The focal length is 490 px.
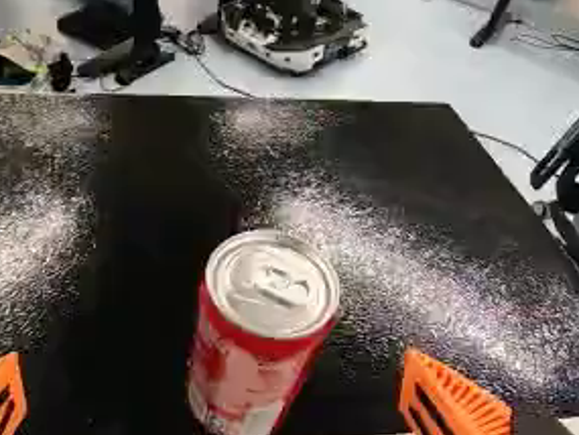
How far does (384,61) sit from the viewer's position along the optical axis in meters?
2.57

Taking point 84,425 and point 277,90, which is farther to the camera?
point 277,90

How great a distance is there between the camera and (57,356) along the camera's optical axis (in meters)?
0.25

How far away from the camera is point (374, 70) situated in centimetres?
248.2

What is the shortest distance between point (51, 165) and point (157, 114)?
0.375 ft

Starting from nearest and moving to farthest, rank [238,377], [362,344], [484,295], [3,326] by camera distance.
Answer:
1. [238,377]
2. [3,326]
3. [362,344]
4. [484,295]

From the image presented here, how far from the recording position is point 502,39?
121.79 inches

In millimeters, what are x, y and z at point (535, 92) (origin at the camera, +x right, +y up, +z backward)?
(1181, 600, -2642)

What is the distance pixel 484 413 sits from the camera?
14.6cm

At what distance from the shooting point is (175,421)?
23.9cm

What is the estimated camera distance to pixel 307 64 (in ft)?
7.44

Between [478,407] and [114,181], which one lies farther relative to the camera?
[114,181]

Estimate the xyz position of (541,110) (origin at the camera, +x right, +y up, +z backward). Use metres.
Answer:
(1.149, 0.484, -2.506)

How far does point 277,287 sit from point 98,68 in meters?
2.03

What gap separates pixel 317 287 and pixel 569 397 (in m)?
0.21

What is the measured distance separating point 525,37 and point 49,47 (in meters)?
2.69

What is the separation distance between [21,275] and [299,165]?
24.1 centimetres

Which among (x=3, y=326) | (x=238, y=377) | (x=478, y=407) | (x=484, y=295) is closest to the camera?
(x=478, y=407)

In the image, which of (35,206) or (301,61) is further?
(301,61)

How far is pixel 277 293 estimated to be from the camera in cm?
19.6

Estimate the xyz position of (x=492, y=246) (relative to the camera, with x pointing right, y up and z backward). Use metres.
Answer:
(0.154, -0.024, -0.400)

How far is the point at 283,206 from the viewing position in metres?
0.38

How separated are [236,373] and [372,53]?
8.538 feet
